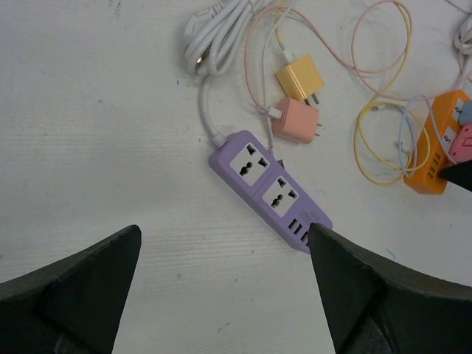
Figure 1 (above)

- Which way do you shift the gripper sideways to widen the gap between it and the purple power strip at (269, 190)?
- left
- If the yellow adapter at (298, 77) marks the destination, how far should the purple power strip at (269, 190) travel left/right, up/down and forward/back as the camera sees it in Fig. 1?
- right by 1.4 inches, up by 4.9 inches, forward by 0.6 inches
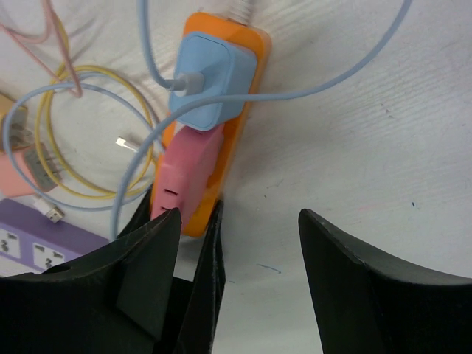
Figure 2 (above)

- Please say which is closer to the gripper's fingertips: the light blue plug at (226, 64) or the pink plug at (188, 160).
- the pink plug
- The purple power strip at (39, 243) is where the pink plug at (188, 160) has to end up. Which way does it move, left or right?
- left
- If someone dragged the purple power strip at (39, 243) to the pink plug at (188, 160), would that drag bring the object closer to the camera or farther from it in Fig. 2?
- closer
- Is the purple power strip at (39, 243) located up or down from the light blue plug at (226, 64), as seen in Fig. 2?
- down
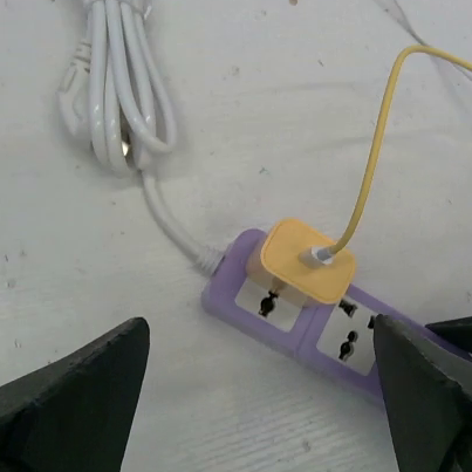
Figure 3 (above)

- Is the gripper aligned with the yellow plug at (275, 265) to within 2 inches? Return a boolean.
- true
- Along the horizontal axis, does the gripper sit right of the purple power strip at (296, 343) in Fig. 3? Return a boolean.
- false
